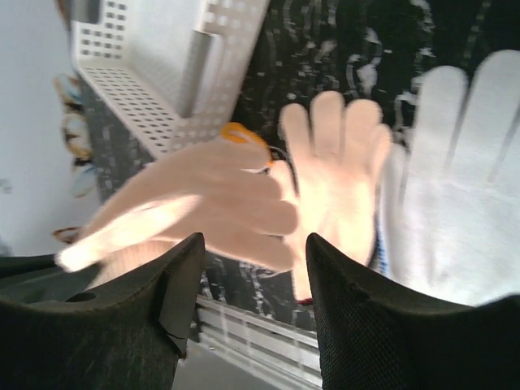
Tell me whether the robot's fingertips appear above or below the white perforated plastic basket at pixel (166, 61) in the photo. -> Below
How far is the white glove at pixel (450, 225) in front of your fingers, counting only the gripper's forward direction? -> Around 54mm
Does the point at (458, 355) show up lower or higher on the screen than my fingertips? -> Lower
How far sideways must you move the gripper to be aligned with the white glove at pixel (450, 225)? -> Right 142mm
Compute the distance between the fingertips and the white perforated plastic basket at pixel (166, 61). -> Around 392mm
